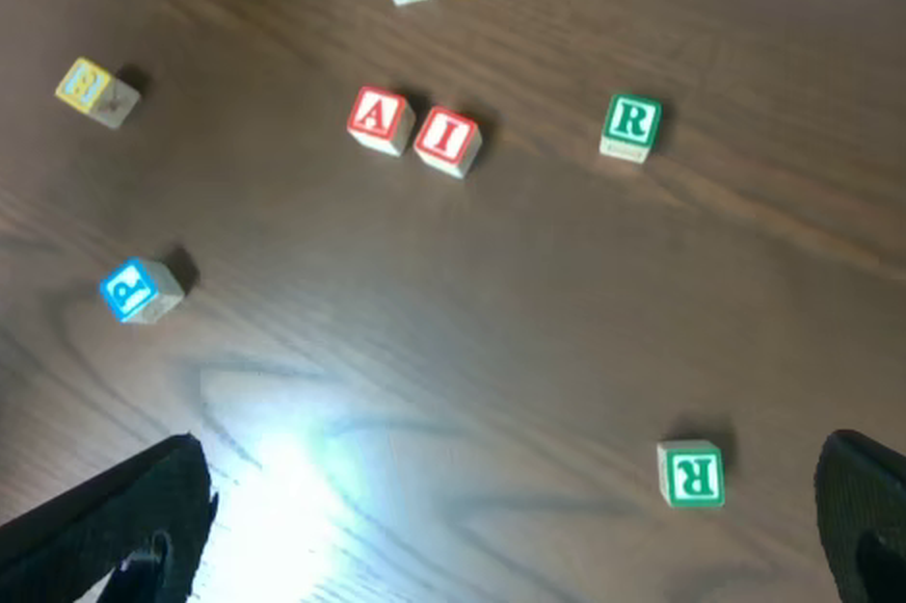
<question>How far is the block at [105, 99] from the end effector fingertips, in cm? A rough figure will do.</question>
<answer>Roughly 43 cm.</answer>
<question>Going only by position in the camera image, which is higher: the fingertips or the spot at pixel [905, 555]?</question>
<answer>The fingertips.</answer>
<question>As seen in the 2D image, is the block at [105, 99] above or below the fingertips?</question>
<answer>Above.</answer>
